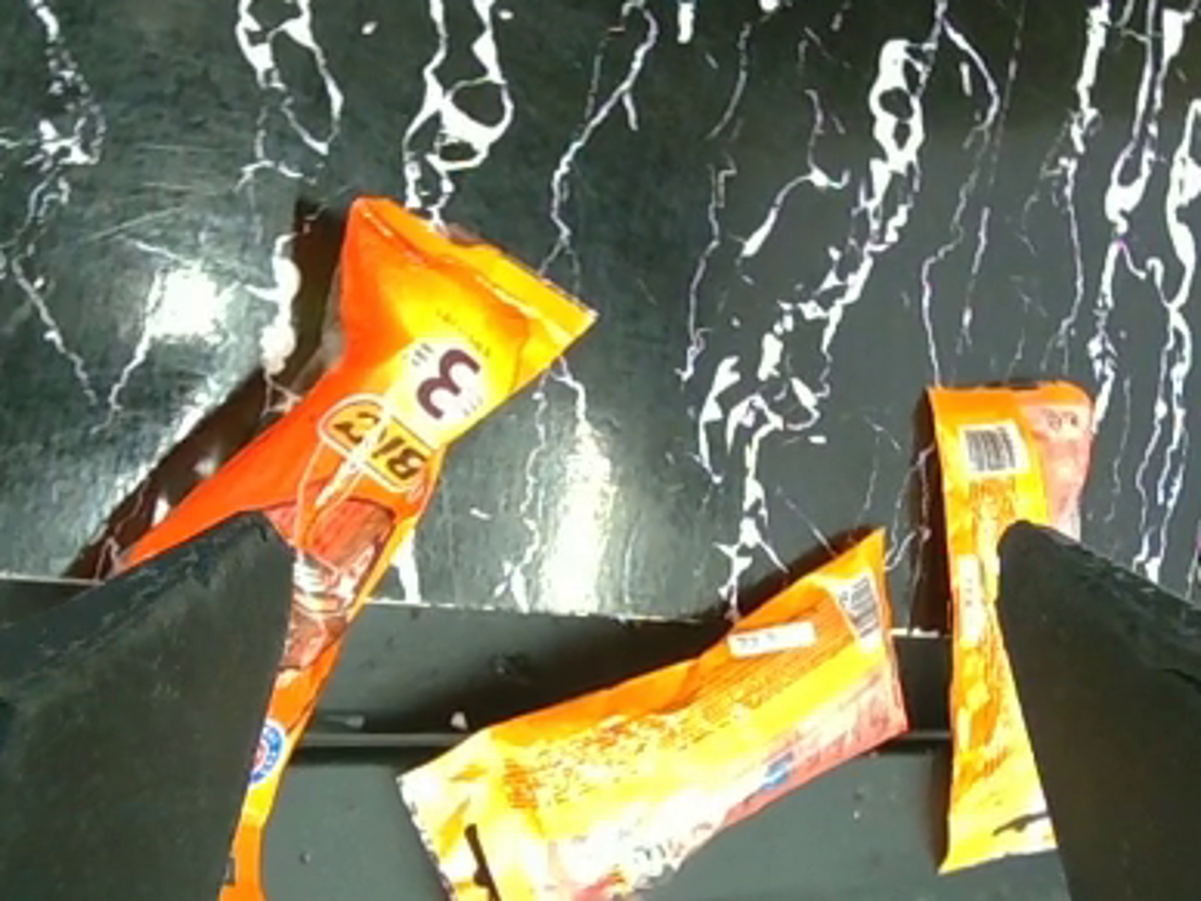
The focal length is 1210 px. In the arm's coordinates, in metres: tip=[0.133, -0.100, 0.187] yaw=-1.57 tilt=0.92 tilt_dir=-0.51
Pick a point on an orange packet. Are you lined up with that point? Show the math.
Orange packet: pixel (571, 806)
Spot straight below the gripper: (294, 418)
Error right in the image ≈ 0.081 m
Error up in the image ≈ -0.117 m
Image right, in the arm's axes = (cos(yaw), sin(yaw)) = (cos(-1.57), sin(-1.57)) = (0.001, -1.000)
Image up, in the arm's axes = (-sin(yaw), cos(yaw)) = (1.000, 0.001)
Move = error right × image right + error up × image up = 0.081 × (0.001, -1.000) + (-0.117) × (1.000, 0.001) = (-0.117, -0.081) m
Goal = tip + move = (0.133, -0.100) + (-0.117, -0.081) = (0.016, -0.181) m
Length of the move = √((-0.117)² + (-0.081)²) = 0.142 m
Lined up (within 0.02 m)? 0.142 ≥ 0.02, so no
